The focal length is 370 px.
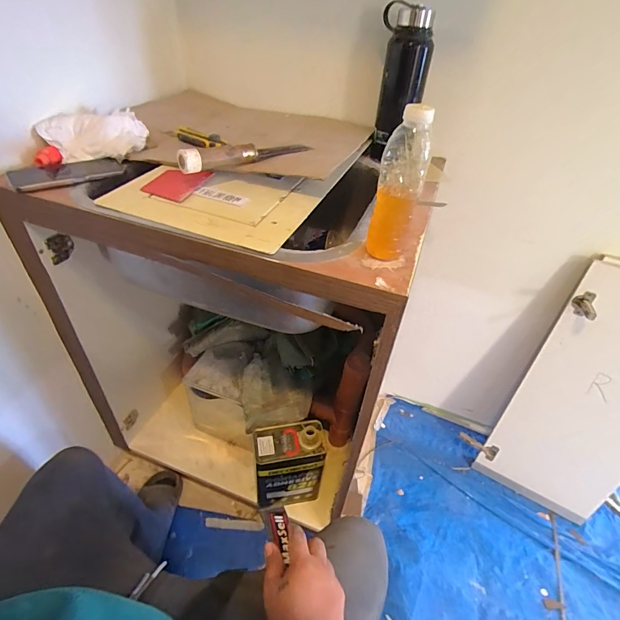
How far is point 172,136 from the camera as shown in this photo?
29.52 inches

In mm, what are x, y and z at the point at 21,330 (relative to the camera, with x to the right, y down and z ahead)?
(-584, 42, 740)

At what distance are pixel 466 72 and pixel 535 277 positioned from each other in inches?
20.07

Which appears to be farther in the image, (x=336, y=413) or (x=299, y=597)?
(x=336, y=413)

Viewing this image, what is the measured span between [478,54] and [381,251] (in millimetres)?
594

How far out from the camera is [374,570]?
0.526 m

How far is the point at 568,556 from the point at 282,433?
88.8 centimetres

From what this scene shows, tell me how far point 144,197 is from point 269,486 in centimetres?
68.3

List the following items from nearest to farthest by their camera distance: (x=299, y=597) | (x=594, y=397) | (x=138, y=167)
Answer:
(x=299, y=597), (x=138, y=167), (x=594, y=397)

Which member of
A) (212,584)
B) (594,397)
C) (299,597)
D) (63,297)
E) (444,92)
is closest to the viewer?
(299,597)

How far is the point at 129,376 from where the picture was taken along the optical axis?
3.176 ft

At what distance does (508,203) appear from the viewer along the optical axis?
91.4 centimetres

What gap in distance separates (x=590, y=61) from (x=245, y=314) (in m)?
0.828

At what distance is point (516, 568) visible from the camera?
0.989m

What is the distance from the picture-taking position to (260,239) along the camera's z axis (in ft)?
1.638

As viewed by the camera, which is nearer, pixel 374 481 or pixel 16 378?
pixel 16 378

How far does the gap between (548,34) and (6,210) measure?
103.9 cm

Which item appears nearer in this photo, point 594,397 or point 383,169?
point 383,169

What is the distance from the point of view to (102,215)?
0.541 m

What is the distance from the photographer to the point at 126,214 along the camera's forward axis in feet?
1.751

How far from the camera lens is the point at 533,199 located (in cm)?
88.5

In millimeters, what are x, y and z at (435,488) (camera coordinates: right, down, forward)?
(390, 557, 1141)

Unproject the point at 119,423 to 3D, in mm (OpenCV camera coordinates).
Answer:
(-515, 306, 989)
